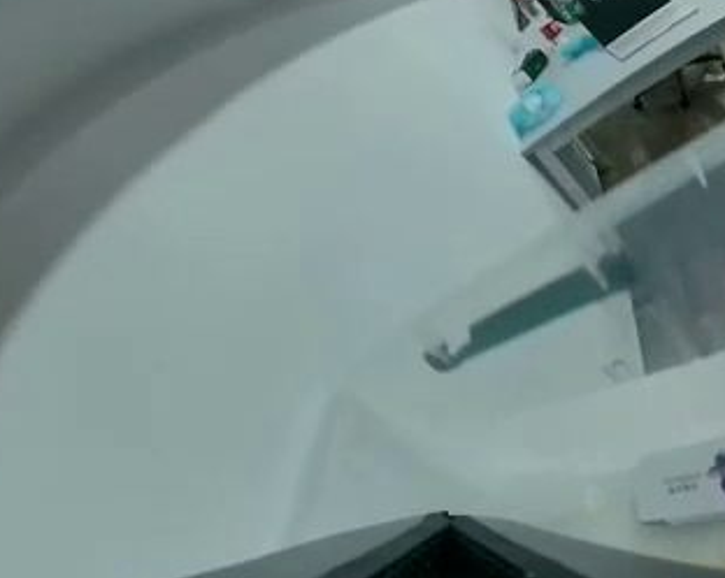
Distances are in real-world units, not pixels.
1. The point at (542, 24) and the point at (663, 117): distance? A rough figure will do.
0.80 meters
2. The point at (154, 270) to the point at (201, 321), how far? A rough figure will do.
0.06 meters
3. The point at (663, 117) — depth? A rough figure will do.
1.30 meters
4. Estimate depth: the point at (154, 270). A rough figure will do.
0.30 meters
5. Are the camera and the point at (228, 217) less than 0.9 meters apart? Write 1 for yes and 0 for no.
1
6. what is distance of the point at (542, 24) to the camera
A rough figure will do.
1.18 meters
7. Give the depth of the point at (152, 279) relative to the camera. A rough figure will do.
0.30 meters
